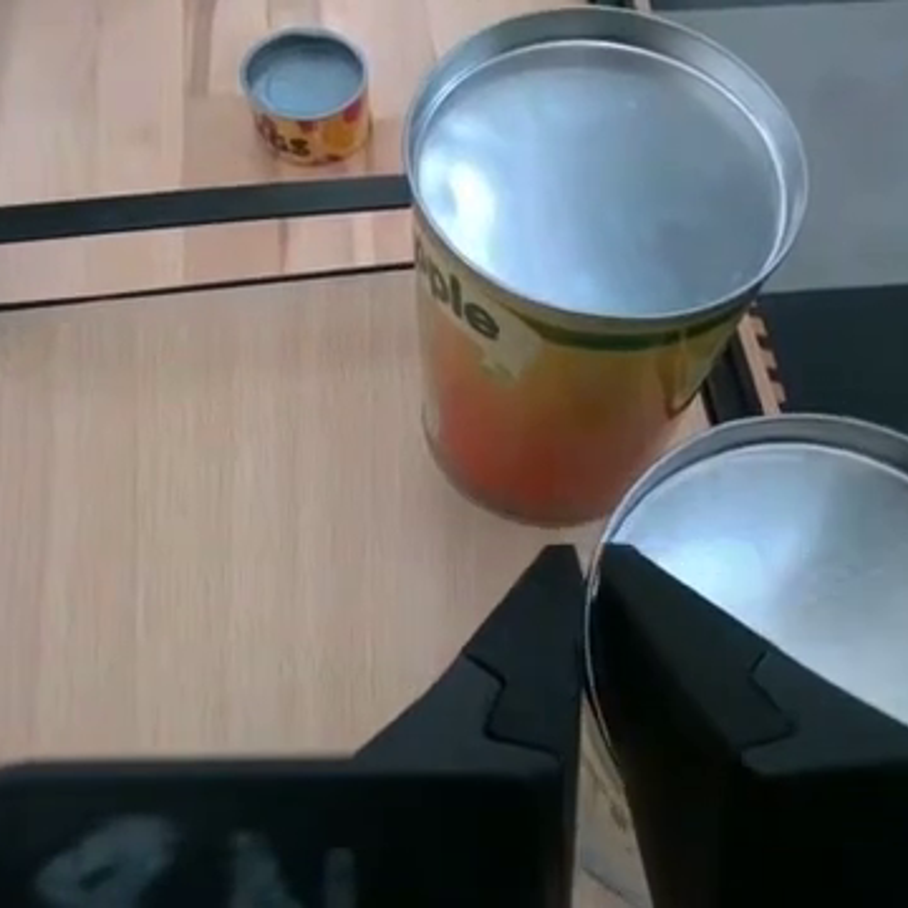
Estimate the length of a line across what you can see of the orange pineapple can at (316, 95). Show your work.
True size ≈ 6.1 cm
Opposite edges: (245, 95), (366, 95)
Size in pixels = 366 − 245 = 121 px
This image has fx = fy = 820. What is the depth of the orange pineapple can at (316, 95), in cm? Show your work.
Depth = focal length × true size ÷ size in pixels = 820 × 6.1 ÷ 121 = 41.3 cm
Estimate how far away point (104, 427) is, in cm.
21.1
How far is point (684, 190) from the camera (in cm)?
13.4
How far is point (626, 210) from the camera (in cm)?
13.1
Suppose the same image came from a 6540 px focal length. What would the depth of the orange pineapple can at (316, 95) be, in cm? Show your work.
Depth = focal length × true size ÷ size in pixels = 6540 × 6.1 ÷ 121 = 329.7 cm
